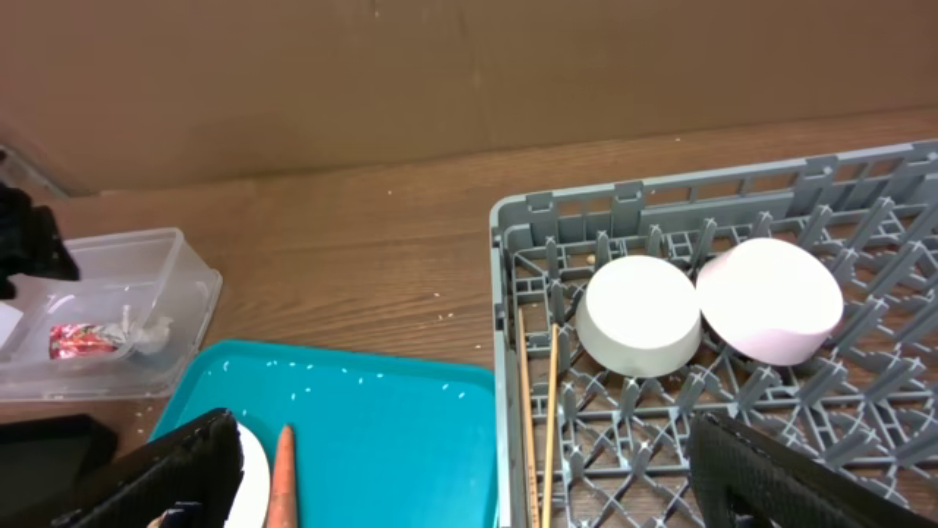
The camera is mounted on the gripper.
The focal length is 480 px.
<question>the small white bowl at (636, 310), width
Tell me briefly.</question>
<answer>Something like 10.8cm.</answer>
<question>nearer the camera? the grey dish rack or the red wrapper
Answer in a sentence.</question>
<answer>The grey dish rack is closer to the camera.</answer>
